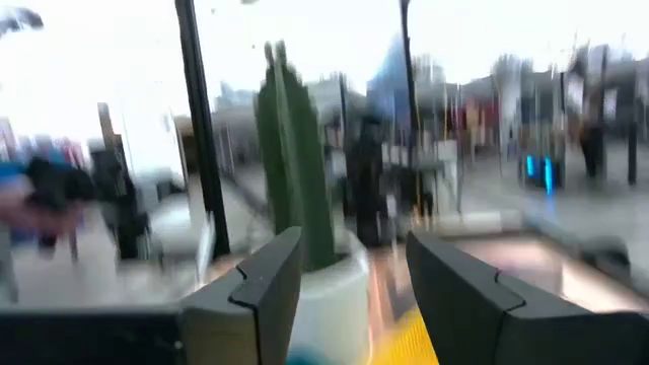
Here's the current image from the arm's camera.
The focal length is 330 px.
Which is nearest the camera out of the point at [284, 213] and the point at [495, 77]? The point at [284, 213] is nearer the lens.
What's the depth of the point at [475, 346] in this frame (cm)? It's about 6.6 centimetres away.
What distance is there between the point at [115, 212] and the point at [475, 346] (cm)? Around 91.2 centimetres, point to point.
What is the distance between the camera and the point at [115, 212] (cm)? Approximately 79.7 centimetres.
